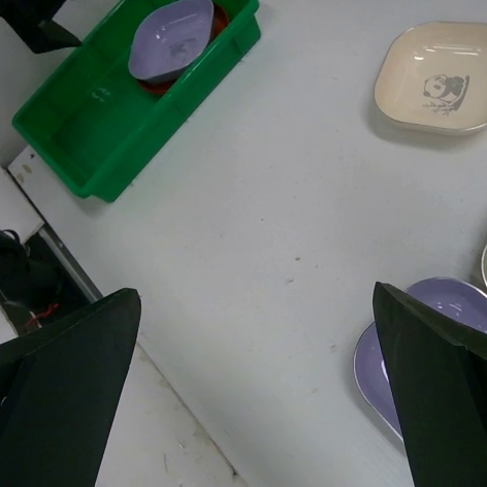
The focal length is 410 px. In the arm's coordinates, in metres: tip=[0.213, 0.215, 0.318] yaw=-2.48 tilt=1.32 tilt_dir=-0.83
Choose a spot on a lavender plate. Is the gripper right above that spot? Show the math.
Lavender plate: at (459, 300)
Where the gripper would land: (355, 374)
Offset right in the picture ≈ 0.102 m
Offset up in the picture ≈ 0.063 m
Picture right, in the arm's axes = (cos(yaw), sin(yaw)) = (cos(-2.48), sin(-2.48)) = (-0.789, -0.614)
Picture up, in the arm's axes = (-sin(yaw), cos(yaw)) = (0.614, -0.789)
Move = offset right * picture right + offset up * picture up = 0.102 * (-0.789, -0.614) + 0.063 * (0.614, -0.789) = (-0.042, -0.112) m
Goal = tip + move = (0.213, 0.215) + (-0.042, -0.112) = (0.171, 0.103) m
Length of the move = sqrt((-0.042)^2 + (-0.112)^2) = 0.120 m
Lined up (within 0.02 m)? 0.120 >= 0.02, so no
